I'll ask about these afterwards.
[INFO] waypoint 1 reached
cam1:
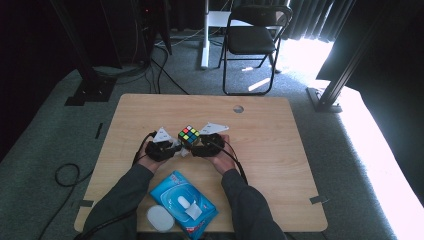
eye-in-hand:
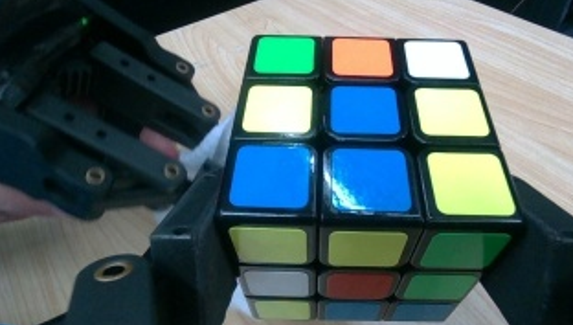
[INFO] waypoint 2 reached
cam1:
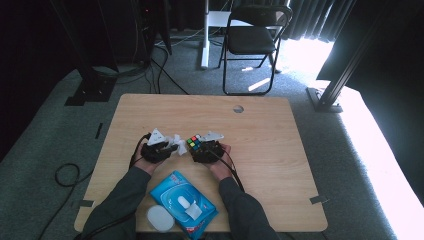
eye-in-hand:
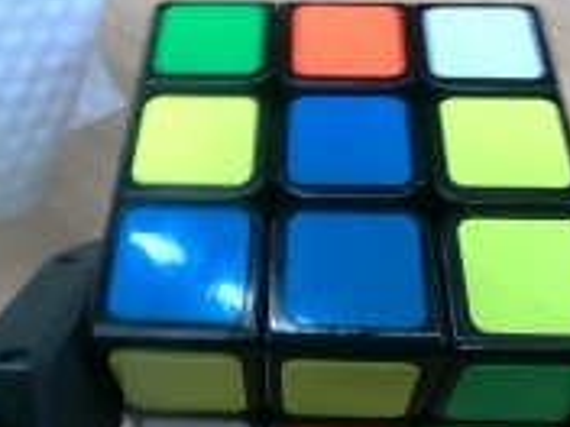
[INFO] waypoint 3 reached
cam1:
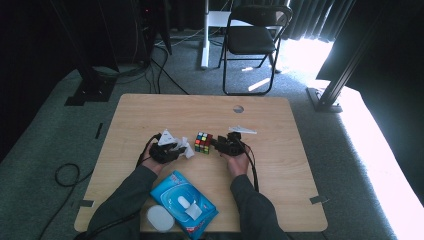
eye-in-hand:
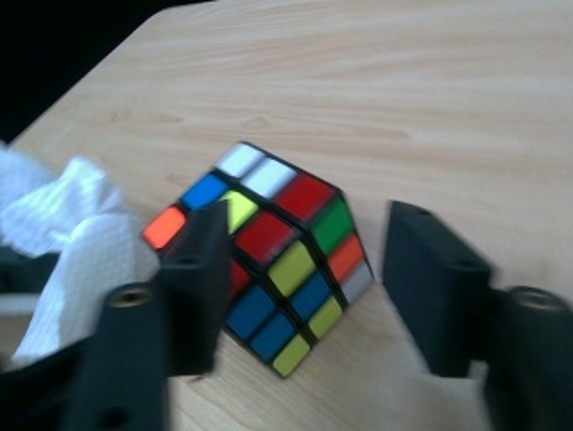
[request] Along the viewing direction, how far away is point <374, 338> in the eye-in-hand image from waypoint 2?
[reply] The z-distance from the camera to point <374, 338> in the eye-in-hand image from waypoint 2 is 6.2 cm.
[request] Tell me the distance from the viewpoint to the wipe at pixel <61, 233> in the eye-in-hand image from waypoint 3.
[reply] The estimated depth of the wipe at pixel <61, 233> in the eye-in-hand image from waypoint 3 from the camera is 14.8 cm.
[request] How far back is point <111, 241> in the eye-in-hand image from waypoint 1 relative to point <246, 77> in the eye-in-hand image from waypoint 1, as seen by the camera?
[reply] The extra depth of point <111, 241> in the eye-in-hand image from waypoint 1 over point <246, 77> in the eye-in-hand image from waypoint 1 is 14.8 cm.
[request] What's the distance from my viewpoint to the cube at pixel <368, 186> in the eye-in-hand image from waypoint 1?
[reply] The range from the camera to the cube at pixel <368, 186> in the eye-in-hand image from waypoint 1 is 6.5 cm.
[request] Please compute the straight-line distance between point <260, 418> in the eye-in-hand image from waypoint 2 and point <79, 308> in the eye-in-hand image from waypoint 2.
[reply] The straight-line distance between point <260, 418> in the eye-in-hand image from waypoint 2 and point <79, 308> in the eye-in-hand image from waypoint 2 is 2.3 cm.
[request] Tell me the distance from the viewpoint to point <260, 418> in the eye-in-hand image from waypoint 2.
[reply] The camera sees point <260, 418> in the eye-in-hand image from waypoint 2 at a depth of 7.6 cm.
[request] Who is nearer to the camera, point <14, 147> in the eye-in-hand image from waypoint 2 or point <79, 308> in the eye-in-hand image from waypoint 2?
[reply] Between point <14, 147> in the eye-in-hand image from waypoint 2 and point <79, 308> in the eye-in-hand image from waypoint 2, the one more in the foreground is point <79, 308> in the eye-in-hand image from waypoint 2.
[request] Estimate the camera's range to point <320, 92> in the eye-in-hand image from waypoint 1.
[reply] In camera coordinates, point <320, 92> in the eye-in-hand image from waypoint 1 has a depth of 8.0 cm.
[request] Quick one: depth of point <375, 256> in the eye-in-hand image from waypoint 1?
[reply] The distance between the camera and point <375, 256> in the eye-in-hand image from waypoint 1 comes out to 7.0 cm.
